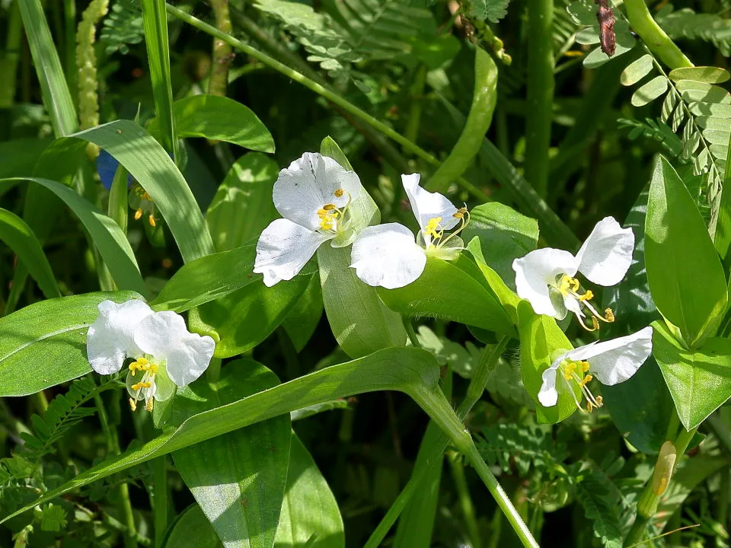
1. Can you measure the fern-like leaflet at (x=63, y=415) to the white flower at (x=305, y=216)?
Options: 6.8 cm | 4.4 cm
6.8 cm
2. Tell me how wide the fern-like leaflet at (x=63, y=415) is.
0.7 cm.
3. How big is the white flower at (x=305, y=216) along its longest side?
Options: 0.8 cm | 2.7 cm | 1.5 cm
2.7 cm
4. Roughly how long would you say the white petal at (x=614, y=356) is?
Options: 3.0 cm | 1.8 cm
1.8 cm
5. What depth does the camera see the fern-like leaflet at (x=63, y=415) at?
Options: 10.4 cm | 24.1 cm | 15.8 cm | 36.8 cm
24.1 cm
6. Tell me the distance from the viewpoint to the white petal at (x=614, y=356).
Options: 11.6 cm | 21.2 cm | 6.4 cm | 38.6 cm
21.2 cm
